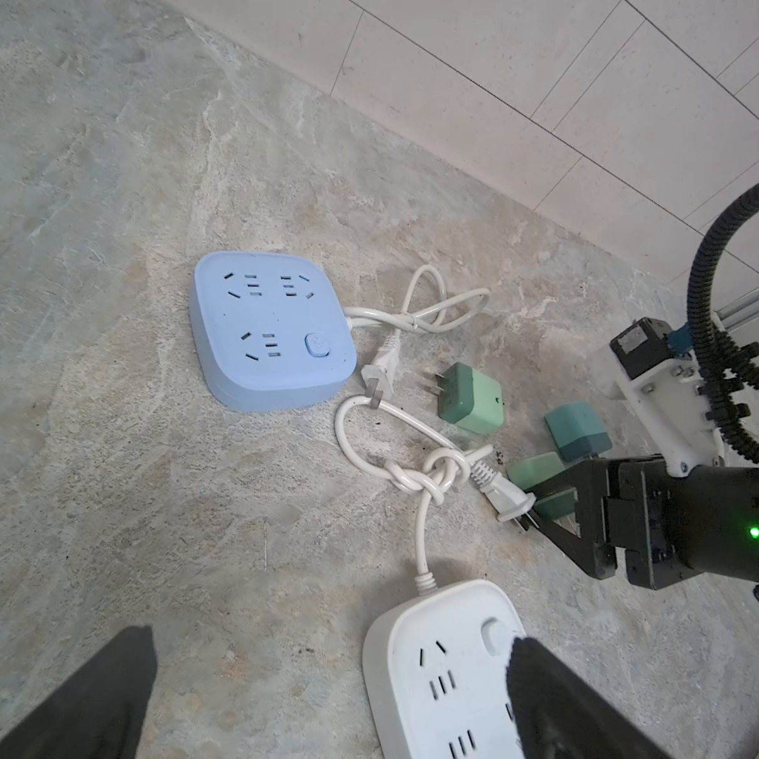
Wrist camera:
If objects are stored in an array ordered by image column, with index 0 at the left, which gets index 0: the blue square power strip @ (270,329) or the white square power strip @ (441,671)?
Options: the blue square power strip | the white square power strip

the blue square power strip

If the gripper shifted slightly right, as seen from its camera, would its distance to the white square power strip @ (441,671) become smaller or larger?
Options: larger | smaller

smaller

